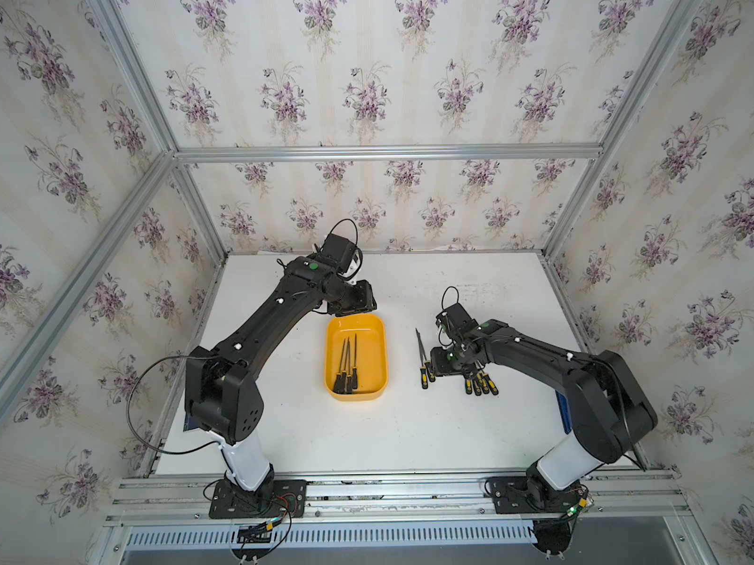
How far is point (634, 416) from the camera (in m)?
0.47
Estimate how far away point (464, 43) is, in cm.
79.9
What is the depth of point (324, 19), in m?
0.76
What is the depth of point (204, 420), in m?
0.48
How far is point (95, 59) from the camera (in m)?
0.72
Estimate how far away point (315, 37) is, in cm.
78.5
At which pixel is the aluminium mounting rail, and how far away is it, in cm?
(441, 496), 76.4 cm
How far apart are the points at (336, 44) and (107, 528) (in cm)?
116.8
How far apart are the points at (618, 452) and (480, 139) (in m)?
0.82
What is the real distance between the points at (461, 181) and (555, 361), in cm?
70.4
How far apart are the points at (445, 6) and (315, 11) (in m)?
0.28
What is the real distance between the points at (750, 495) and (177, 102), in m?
1.48
